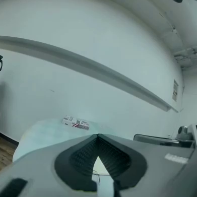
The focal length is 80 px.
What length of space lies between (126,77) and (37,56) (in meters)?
1.281

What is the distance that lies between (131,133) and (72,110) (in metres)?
1.130

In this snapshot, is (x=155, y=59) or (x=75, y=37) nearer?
(x=75, y=37)

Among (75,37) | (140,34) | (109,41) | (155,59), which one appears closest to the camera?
(75,37)

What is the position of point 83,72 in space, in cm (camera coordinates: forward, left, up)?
(97.8, 20.1, 35.4)

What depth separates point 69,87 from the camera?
0.922 meters

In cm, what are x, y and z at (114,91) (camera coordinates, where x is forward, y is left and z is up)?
(114.1, -24.5, 9.9)

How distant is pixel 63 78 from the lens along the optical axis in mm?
895

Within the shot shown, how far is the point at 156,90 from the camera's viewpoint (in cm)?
127.6

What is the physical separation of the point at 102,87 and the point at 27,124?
45.34 inches

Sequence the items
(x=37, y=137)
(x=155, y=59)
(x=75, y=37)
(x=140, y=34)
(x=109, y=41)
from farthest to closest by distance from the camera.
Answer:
(x=155, y=59) > (x=140, y=34) > (x=109, y=41) > (x=75, y=37) > (x=37, y=137)

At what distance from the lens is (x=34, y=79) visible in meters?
0.764

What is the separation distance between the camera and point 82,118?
0.988 m

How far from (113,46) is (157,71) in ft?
3.439

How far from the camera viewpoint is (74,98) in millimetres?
949

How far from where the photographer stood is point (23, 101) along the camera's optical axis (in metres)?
0.721

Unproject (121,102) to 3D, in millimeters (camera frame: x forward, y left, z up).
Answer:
(1188, -369, -64)

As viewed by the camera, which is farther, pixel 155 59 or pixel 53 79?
pixel 155 59

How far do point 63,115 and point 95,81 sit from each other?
2.073 feet

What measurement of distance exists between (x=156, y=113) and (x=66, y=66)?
80.36 inches

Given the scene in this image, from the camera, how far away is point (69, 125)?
63.0cm

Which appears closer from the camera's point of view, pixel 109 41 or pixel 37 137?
pixel 37 137

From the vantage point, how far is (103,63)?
2.955 feet
